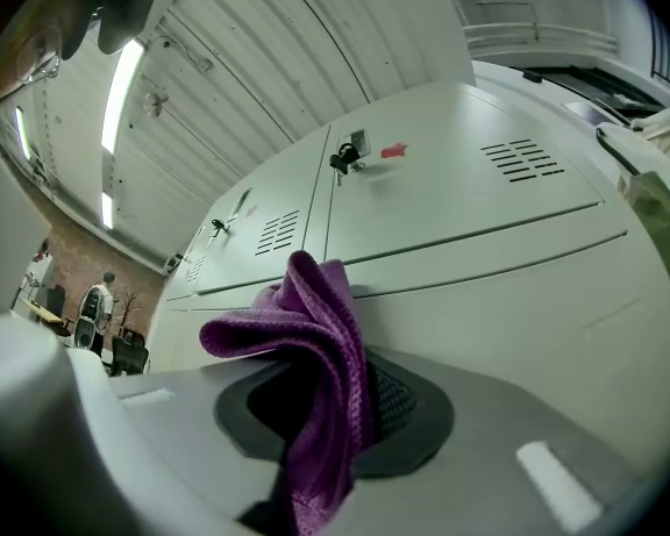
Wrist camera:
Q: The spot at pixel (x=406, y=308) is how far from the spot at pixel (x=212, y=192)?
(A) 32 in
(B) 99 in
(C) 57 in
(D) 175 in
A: B
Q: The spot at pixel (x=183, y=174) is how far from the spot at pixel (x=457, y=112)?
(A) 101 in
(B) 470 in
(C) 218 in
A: A
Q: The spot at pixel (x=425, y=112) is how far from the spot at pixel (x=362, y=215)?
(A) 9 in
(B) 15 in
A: A
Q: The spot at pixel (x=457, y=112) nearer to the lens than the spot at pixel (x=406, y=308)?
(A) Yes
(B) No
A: B
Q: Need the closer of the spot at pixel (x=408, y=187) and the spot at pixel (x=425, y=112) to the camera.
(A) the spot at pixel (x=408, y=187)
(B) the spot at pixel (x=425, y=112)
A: A
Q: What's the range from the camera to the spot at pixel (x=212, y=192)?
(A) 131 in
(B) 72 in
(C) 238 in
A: B
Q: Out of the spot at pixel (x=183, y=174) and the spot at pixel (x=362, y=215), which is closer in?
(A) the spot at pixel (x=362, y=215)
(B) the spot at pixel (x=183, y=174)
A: A
